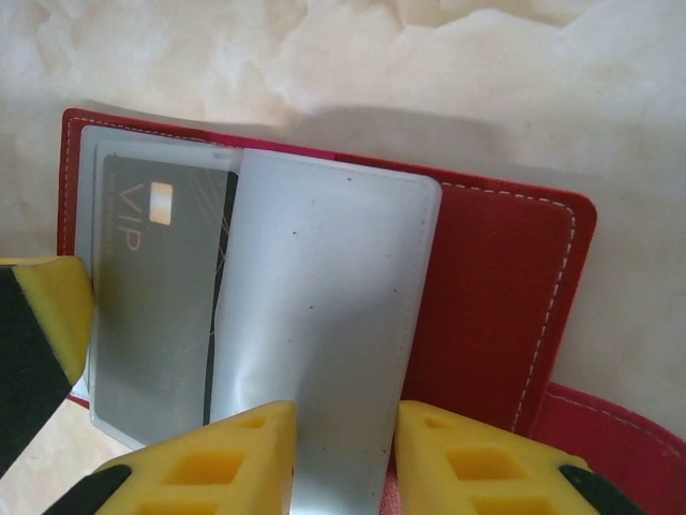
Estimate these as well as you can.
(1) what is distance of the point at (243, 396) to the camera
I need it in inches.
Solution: 4.1in
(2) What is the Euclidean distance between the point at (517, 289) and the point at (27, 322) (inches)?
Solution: 4.5in
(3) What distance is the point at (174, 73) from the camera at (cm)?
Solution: 12.7cm
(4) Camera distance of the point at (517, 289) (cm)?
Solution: 9.0cm
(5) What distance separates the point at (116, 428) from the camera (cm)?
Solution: 13.5cm
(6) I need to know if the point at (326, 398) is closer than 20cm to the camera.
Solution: yes
